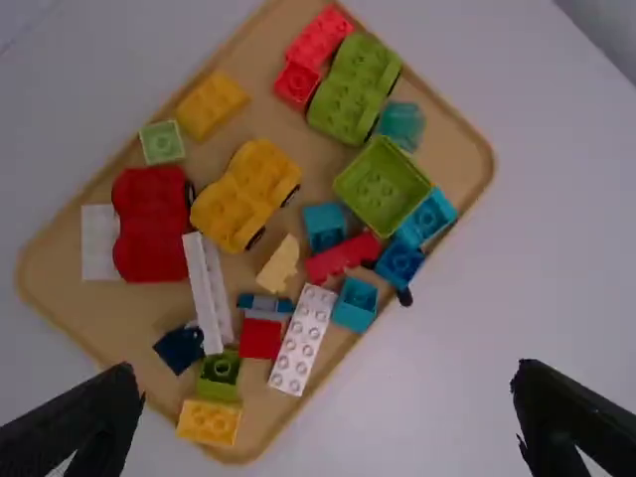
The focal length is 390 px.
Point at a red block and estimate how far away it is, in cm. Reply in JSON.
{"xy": [261, 335], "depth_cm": 32.6}
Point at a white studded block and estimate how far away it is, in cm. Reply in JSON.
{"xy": [310, 318], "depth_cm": 34.4}
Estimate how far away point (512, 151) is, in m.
0.38
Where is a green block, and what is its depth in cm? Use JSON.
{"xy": [162, 143], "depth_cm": 32.8}
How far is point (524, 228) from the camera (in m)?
0.38
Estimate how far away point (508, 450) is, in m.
0.37
